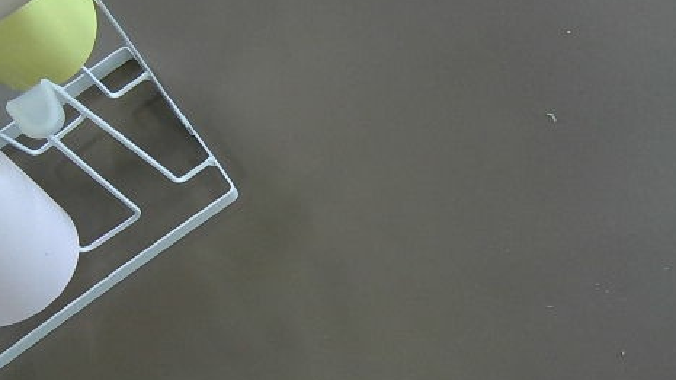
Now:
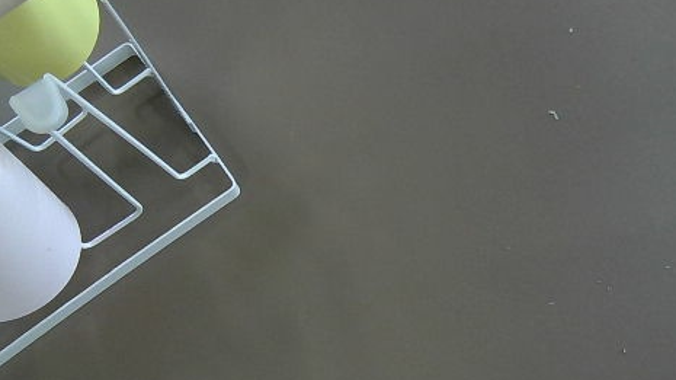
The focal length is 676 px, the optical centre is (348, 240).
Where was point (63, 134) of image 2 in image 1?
[60, 139]
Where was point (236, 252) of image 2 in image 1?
[234, 255]
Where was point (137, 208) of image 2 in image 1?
[135, 212]
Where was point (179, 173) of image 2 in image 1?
[177, 177]
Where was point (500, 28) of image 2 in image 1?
[498, 30]
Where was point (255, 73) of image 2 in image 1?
[253, 76]
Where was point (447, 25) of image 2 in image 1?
[444, 27]
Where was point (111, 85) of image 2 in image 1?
[109, 88]
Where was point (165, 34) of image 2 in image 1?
[162, 37]
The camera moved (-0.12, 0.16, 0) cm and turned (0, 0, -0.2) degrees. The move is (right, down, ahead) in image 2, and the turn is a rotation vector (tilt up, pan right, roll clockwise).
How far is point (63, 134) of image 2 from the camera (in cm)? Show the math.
Same point in image 1: (60, 139)
Lens distortion: small
With the camera's turn undone = (60, 139) rotated by (0, 0, 0.2) degrees = (60, 138)
Parallax in y = 138 - 134 = 4 px, too small to triangulate
Estimated depth ~ 45.4 cm
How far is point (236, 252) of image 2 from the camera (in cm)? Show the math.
Same point in image 1: (234, 255)
Lens distortion: small
With the camera's turn undone = (234, 255) rotated by (0, 0, 0.2) degrees = (234, 255)
Parallax in y = 255 - 252 = 3 px, too small to triangulate
Estimated depth ~ 42.8 cm
